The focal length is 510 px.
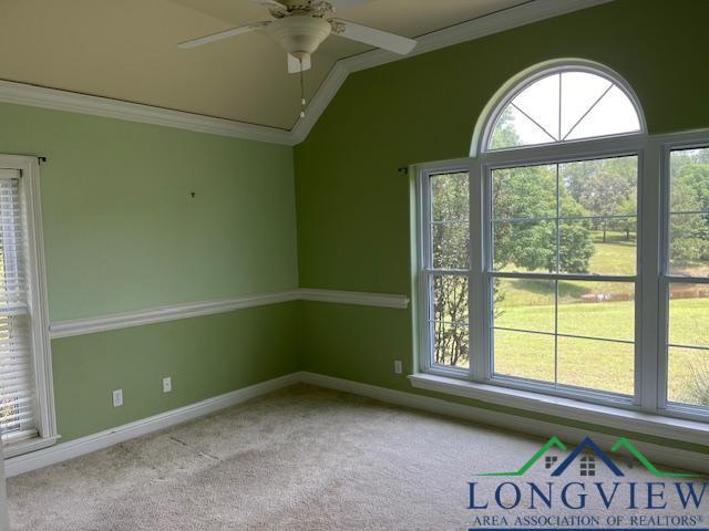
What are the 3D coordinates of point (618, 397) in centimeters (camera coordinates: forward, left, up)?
(322, -168, -84)

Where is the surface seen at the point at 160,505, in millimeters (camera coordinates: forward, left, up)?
(2727, 1045, -1289)

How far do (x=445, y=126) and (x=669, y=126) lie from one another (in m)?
1.42

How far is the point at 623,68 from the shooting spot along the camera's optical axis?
2.97m

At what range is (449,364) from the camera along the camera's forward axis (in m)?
4.01

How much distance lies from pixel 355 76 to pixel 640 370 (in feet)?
9.87

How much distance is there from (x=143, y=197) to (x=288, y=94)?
4.82 ft

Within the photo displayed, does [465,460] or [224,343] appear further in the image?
[224,343]

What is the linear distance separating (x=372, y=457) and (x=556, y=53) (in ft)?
9.14

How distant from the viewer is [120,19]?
298cm

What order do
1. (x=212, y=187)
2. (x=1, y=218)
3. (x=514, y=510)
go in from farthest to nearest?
(x=212, y=187) > (x=1, y=218) > (x=514, y=510)

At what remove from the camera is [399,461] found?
10.3 ft

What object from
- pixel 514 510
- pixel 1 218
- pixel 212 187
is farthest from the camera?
pixel 212 187

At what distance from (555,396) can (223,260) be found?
2.73 metres

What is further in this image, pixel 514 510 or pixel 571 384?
pixel 571 384

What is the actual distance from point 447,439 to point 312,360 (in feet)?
5.65

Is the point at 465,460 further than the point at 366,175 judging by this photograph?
No

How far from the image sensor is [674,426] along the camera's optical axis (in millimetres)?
2906

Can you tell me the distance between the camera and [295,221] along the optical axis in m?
4.78

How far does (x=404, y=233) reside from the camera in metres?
4.02

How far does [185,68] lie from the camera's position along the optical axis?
11.4 ft

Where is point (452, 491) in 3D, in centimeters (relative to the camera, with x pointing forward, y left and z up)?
(277, -54, -124)

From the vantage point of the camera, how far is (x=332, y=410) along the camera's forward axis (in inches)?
159
